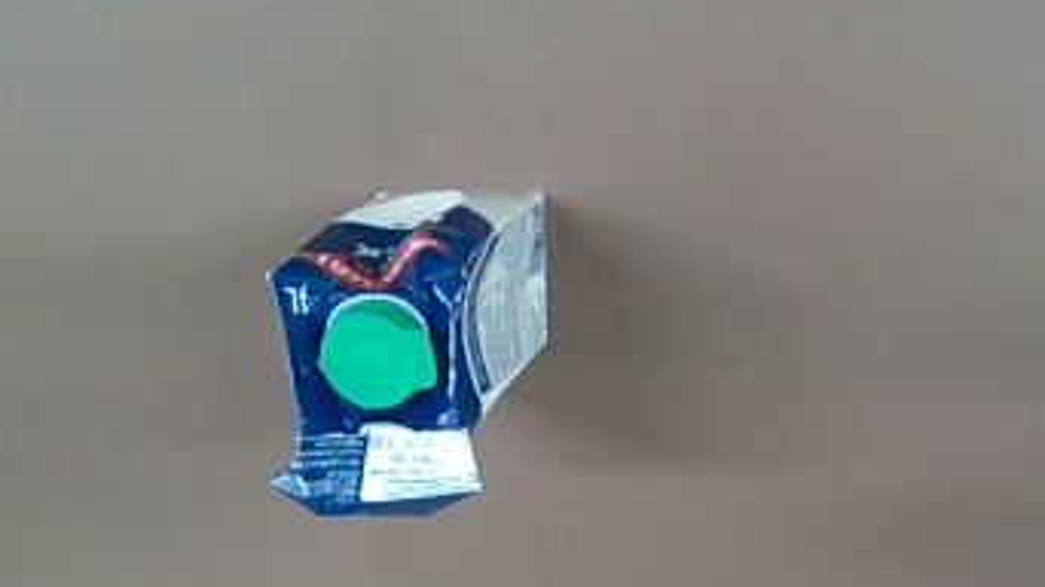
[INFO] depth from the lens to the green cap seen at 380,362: 349 mm
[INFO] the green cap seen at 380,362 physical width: 35 mm
